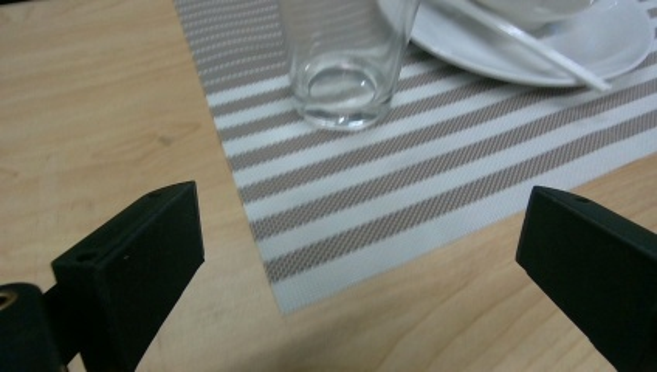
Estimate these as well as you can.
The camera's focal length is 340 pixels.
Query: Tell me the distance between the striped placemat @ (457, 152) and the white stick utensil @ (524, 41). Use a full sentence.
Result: The direct distance between the striped placemat @ (457, 152) and the white stick utensil @ (524, 41) works out to 9.9 centimeters.
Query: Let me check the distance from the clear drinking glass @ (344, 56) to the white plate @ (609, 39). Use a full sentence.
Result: The white plate @ (609, 39) lies at a distance from the clear drinking glass @ (344, 56) of about 22.0 centimeters.
